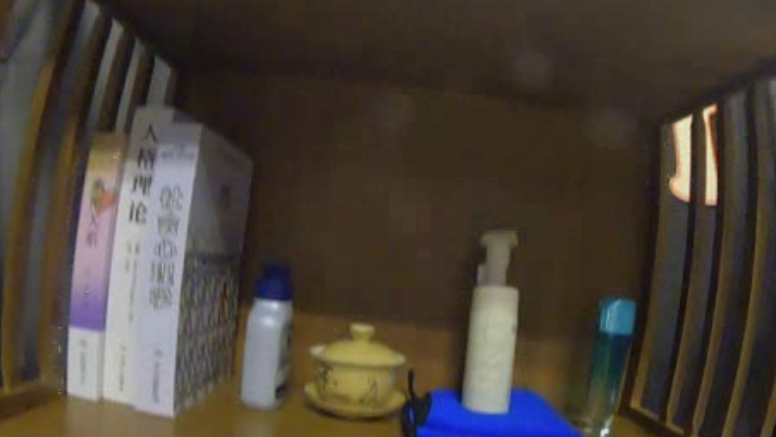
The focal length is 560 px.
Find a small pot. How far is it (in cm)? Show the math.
Location: (360, 365)
Edge pixels: (317, 369), (403, 369)
Apparent size = 403 - 317 = 86 px
Actual size ≈ 7.0 cm
Distance = focal length * actual size / apparent size = 560 * 7.0 / 86 = 45.6 cm
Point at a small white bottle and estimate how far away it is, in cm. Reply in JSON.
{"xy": [276, 296], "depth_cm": 44.9}
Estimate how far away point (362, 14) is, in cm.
38.1
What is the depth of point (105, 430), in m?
0.347
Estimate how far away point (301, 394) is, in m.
0.490
